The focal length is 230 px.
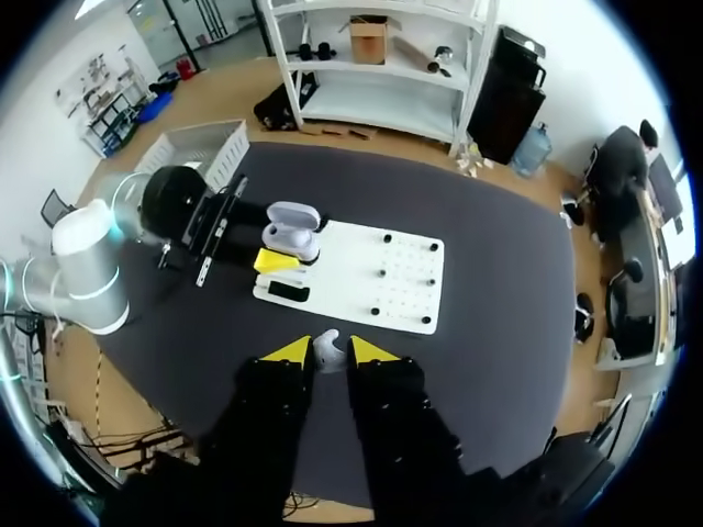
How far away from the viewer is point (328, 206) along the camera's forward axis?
1.370 feet

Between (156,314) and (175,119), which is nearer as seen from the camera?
(156,314)

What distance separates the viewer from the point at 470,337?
12.42 inches

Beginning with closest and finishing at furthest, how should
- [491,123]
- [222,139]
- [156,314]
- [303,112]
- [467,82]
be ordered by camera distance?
1. [156,314]
2. [222,139]
3. [467,82]
4. [491,123]
5. [303,112]

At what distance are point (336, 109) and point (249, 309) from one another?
155.7 centimetres

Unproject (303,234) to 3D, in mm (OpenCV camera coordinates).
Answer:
(-29, -19, 196)

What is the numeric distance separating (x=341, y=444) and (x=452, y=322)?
0.862ft

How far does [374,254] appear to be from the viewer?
1.225 feet

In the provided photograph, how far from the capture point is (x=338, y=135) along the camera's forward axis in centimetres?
150.5

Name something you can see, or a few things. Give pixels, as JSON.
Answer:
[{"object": "small white earbud", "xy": [326, 356]}]

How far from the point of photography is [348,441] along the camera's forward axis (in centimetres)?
27.4

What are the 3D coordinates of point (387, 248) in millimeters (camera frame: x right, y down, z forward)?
(81, -12, 375)

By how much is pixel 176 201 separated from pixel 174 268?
30.7cm

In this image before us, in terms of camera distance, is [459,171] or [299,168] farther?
[459,171]

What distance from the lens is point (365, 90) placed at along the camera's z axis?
1.483 meters

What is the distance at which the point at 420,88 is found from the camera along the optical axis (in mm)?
1394

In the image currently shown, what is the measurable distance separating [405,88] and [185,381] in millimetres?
2105

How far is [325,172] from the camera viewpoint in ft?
1.471
